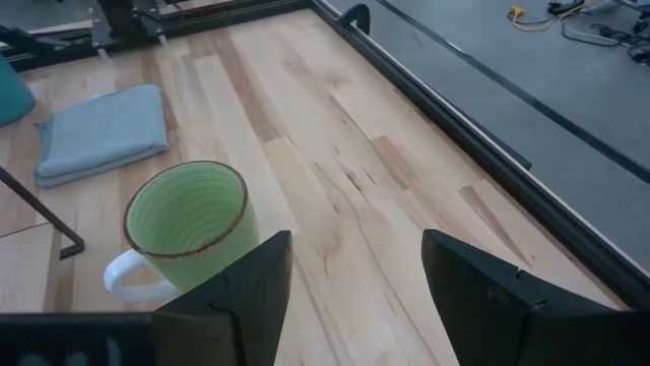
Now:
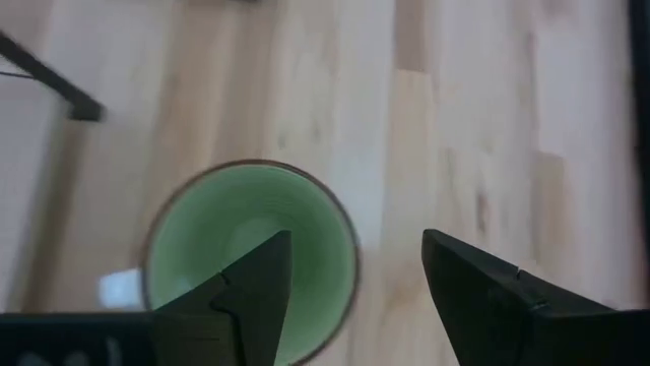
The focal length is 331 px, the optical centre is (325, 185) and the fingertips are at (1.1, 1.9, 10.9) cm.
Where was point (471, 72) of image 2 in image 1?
[308, 125]
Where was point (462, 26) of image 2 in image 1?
[291, 109]
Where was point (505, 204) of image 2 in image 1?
[366, 171]
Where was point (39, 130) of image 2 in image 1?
[45, 251]
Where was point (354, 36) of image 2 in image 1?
[231, 139]
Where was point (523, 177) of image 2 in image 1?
[368, 154]
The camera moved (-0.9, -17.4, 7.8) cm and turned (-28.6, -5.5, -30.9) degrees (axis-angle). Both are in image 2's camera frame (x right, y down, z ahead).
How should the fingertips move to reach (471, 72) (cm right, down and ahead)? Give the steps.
Same point in image 1: (308, 125)
Lens distortion: small
Corrected for the turn = (308, 125) rotated by (28.6, 5.5, 30.9) degrees = (433, -63)
Disparity in y = -63 − 72 = -135 px
Pixels from centre = -63 − 185 = -248 px
Depth = (focal length × move down − pixels from centre × move ahead) ÷ disparity = (331 × (-17.4) − (-248) × 7.8) ÷ (-135) = (-5759.4 − (-1934.4)) ÷ (-135) = -3825 ÷ (-135) = 28.3 cm
Right of the camera = (x − centre x) × depth ÷ focal length = (471 − 325) × 28.3 ÷ 331 = 12.5 cm
Down from the camera = (y − centre y) × depth ÷ focal length = (72 − 185) × 28.3 ÷ 331 = -9.7 cm
Offset = (right, down, depth) − fingertips = (12.5, -9.7, 28.3) − (1.1, 1.9, 10.9) = (11.4, -11.6, 17.4) cm
Would the fingertips close on that exact spot? no
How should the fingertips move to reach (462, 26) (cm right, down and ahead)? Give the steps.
Same point in image 1: (291, 109)
Lens distortion: small
Corrected for the turn = (291, 109) rotated by (28.6, 5.5, 30.9) degrees = (427, -99)
Disparity in y = -99 − 26 = -125 px
Pixels from centre = -99 − 185 = -284 px
Depth = (focal length × move down − pixels from centre × move ahead) ÷ disparity = (331 × (-17.4) − (-284) × 7.8) ÷ (-125) = (-5759.4 − (-2215.2)) ÷ (-125) = -3544.2 ÷ (-125) = 28.4 cm
Right of the camera = (x − centre x) × depth ÷ focal length = (462 − 325) × 28.4 ÷ 331 = 11.8 cm
Down from the camera = (y − centre y) × depth ÷ focal length = (26 − 185) × 28.4 ÷ 331 = -13.6 cm
Offset = (right, down, depth) − fingertips = (11.8, -13.6, 28.4) − (1.1, 1.9, 10.9) = (10.7, -15.5, 17.5) cm
Would the fingertips close on that exact spot? no
